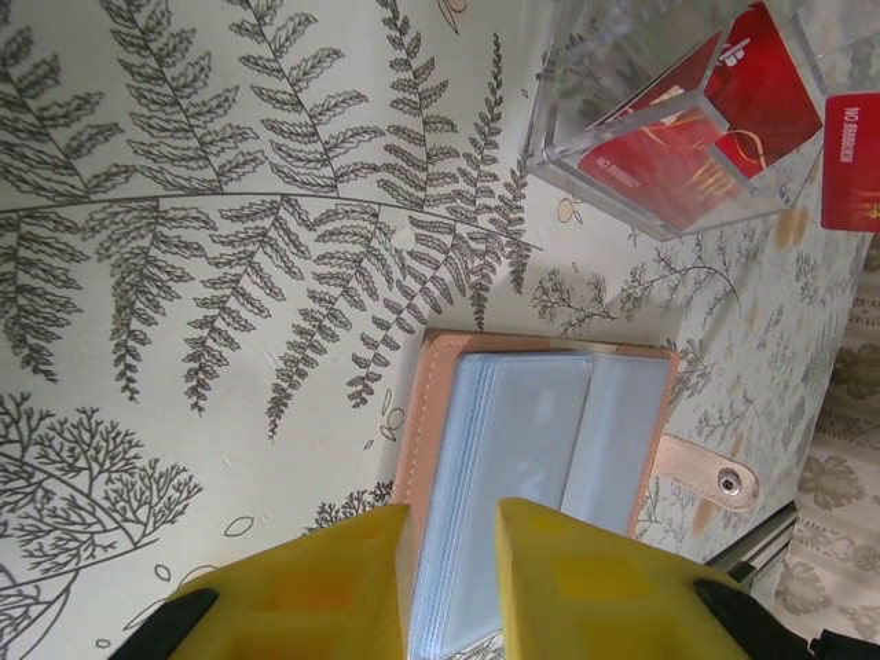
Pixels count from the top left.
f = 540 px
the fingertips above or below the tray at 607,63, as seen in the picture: below
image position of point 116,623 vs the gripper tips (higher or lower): lower
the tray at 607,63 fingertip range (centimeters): 13.6
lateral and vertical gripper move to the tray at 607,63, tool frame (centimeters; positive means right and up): (4.5, 7.4)
